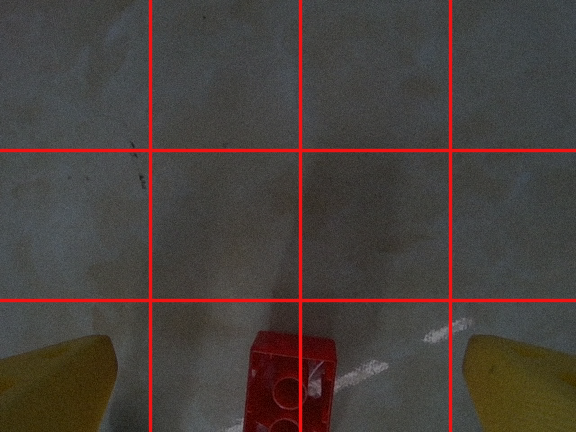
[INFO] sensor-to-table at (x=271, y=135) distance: 5.8 inches
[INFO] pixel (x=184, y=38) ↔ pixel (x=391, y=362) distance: 6.3 inches
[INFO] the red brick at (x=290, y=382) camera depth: 5.4 inches
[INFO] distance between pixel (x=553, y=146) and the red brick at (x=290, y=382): 5.5 inches
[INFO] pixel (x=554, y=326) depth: 5.5 inches
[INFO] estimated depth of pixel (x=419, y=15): 5.5 inches
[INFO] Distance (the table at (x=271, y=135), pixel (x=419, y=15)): 3.0 inches
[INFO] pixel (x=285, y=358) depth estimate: 5.4 inches
